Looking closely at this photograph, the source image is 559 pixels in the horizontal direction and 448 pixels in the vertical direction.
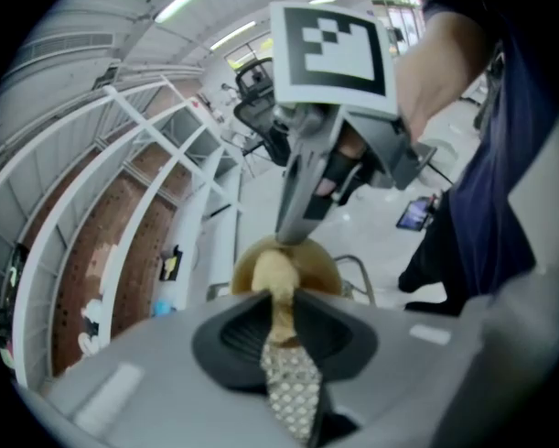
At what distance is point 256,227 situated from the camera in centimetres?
143.1

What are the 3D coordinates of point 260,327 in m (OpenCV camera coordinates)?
(-0.014, 0.078, 0.089)

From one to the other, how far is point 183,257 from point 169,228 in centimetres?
68.0

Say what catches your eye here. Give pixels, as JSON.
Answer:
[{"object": "yellowish sponge", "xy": [274, 278]}]

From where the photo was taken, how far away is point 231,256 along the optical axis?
3.950ft

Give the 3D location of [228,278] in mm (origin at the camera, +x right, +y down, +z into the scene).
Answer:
(-428, 462, 1073)

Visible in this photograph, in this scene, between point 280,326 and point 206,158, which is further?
point 206,158

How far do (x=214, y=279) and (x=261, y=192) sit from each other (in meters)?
1.105

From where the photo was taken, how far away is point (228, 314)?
64 millimetres

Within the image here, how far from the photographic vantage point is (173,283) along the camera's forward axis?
734mm

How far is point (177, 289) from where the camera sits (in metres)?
0.694

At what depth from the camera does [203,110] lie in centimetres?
158.6

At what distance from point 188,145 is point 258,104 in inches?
36.61

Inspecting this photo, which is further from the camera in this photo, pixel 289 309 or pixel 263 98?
pixel 263 98

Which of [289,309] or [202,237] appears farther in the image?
[202,237]

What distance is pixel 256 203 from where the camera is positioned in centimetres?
160.8

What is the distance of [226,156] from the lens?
1908mm

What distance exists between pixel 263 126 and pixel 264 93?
0.256 m
